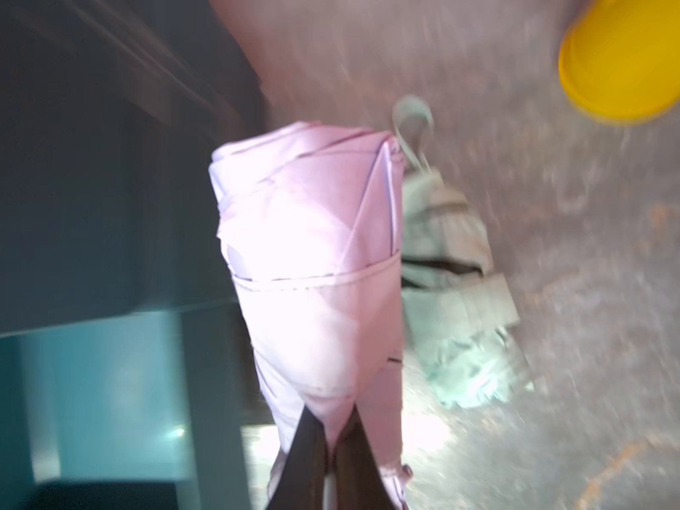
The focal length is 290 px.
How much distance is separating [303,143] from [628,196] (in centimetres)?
28.4

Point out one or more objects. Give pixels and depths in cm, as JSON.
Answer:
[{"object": "folded lilac umbrella", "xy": [310, 264], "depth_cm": 7.2}, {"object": "pale green umbrella", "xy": [446, 247], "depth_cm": 20.6}]

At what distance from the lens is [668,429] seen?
216 mm

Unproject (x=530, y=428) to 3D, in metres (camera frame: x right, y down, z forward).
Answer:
(0.147, 0.125, 0.230)

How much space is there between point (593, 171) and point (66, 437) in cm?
47.5

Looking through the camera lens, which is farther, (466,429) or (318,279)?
(466,429)

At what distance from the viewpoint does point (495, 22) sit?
26.0cm

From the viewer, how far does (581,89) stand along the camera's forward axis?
23.1 cm

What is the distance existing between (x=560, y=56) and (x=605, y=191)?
111 millimetres

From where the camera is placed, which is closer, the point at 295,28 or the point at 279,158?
the point at 279,158

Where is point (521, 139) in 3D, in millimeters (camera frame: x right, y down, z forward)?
(154, -92, 248)

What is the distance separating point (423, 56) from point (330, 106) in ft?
0.312

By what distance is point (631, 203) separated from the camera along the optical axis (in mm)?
231

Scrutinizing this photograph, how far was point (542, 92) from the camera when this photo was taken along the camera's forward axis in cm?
24.8

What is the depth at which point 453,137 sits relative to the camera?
258 millimetres

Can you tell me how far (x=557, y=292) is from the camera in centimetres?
23.5

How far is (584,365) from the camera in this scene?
22.8 cm

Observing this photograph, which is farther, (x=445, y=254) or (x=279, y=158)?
(x=445, y=254)
